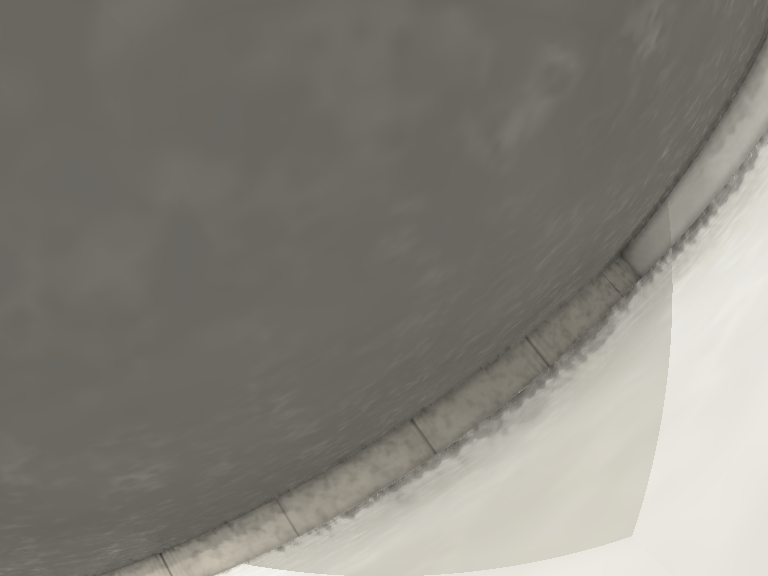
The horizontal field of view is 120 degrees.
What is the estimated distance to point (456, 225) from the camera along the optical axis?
294 mm

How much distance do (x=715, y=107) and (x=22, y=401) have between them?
1385 mm

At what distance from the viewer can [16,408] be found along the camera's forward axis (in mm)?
136

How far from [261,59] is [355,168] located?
8.0 centimetres

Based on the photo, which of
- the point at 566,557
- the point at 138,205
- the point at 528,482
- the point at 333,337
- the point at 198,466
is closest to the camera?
the point at 566,557

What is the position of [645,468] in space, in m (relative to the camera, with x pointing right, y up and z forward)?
(0.071, -0.049, 0.074)

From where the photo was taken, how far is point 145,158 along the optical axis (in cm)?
10.8

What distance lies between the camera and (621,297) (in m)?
1.576

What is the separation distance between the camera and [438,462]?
76.0 centimetres

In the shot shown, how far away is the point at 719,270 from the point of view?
0.590 ft

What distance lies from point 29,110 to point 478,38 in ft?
0.620

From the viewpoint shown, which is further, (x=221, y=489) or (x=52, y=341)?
(x=221, y=489)

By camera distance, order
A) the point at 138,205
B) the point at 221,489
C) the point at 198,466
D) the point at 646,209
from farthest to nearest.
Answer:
1. the point at 646,209
2. the point at 221,489
3. the point at 198,466
4. the point at 138,205

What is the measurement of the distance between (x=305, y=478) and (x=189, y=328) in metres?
1.097

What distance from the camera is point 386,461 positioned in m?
1.249

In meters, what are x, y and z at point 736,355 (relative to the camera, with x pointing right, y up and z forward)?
(0.111, -0.021, 0.076)

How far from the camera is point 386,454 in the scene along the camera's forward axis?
126.2cm

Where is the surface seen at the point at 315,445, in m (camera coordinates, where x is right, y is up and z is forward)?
(-0.140, -0.322, 0.696)

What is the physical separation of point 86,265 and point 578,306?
5.815 feet

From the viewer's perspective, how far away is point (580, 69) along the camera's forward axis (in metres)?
0.211

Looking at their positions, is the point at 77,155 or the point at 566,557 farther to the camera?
the point at 77,155

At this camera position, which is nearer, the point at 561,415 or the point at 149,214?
the point at 149,214

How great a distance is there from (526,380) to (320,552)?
1228mm
